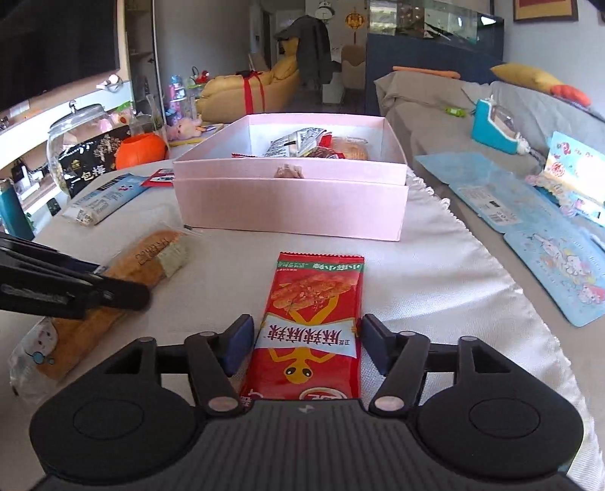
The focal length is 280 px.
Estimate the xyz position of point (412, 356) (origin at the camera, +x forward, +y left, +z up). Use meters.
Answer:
(0.076, -0.032, -0.030)

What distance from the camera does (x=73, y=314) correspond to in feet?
0.33

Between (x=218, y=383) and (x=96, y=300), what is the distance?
0.11m

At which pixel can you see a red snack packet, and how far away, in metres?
(314,317), 0.140 metres

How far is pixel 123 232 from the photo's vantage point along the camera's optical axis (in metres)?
0.26

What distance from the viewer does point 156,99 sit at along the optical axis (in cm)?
221.4

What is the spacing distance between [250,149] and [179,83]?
3301 millimetres

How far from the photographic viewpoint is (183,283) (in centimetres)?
19.6

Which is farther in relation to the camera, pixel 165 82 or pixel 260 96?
pixel 165 82

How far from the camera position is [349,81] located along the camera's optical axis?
8.538 ft

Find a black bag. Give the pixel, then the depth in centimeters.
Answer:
(96,159), 61.1 centimeters

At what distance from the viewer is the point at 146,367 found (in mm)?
65

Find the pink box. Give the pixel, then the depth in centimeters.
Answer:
(291,204), 22.3 centimeters

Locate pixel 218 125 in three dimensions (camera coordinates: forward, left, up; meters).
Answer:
(1.109, 0.388, 0.572)

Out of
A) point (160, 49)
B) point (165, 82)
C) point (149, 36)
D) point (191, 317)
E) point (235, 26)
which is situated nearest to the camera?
point (191, 317)

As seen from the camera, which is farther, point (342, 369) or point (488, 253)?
point (488, 253)

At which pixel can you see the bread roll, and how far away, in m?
[144,261], 0.179 m

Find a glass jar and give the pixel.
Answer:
(79, 132)

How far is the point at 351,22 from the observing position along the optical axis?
3.67 meters

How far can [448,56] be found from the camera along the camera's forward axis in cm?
128.9

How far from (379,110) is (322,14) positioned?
4017 mm

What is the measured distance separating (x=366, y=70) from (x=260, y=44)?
4.45 meters
